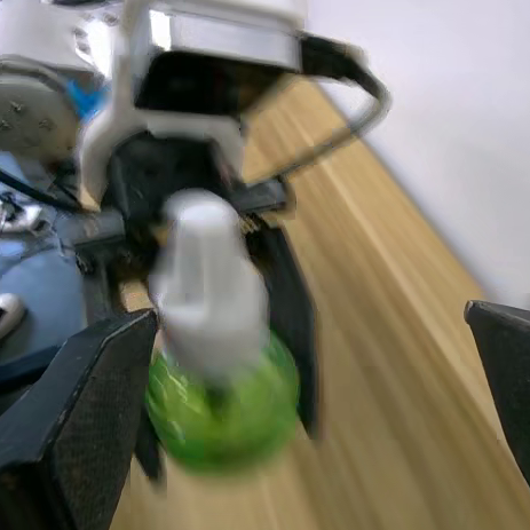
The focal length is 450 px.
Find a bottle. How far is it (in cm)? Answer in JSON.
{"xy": [224, 382], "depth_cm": 12.0}
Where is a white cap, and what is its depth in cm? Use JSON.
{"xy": [206, 286], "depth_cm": 11.1}
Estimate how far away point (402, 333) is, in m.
0.340
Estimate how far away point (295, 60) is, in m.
0.124
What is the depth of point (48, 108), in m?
0.194
